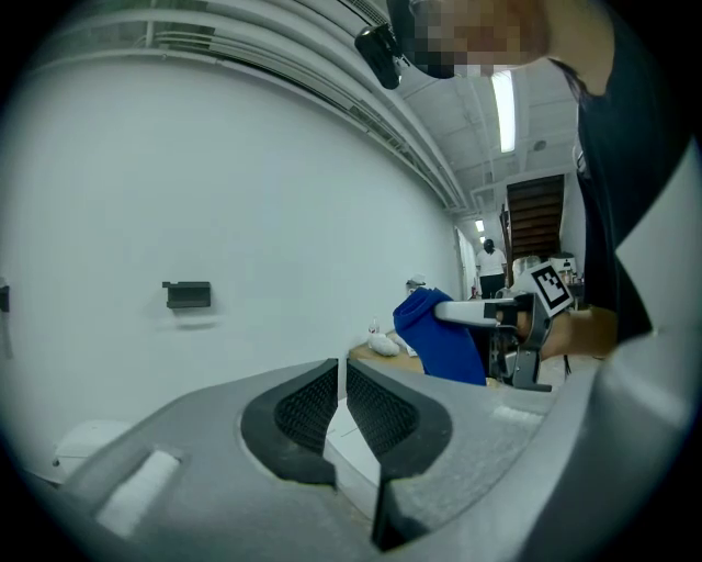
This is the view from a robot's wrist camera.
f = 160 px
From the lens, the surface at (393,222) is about 152.9 centimetres away.
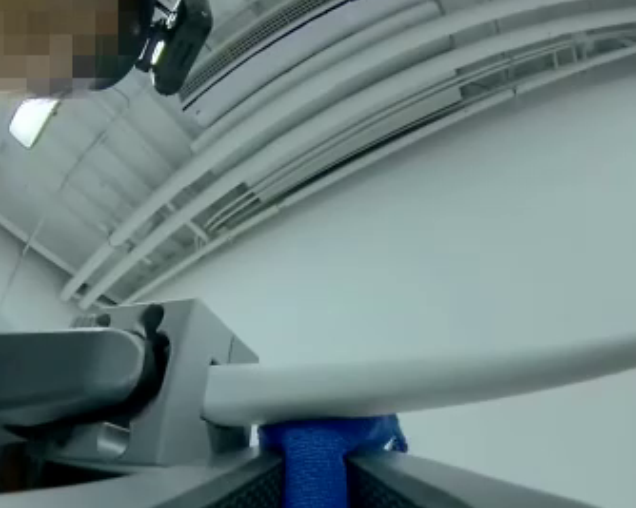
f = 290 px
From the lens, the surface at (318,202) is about 156.4 centimetres away.
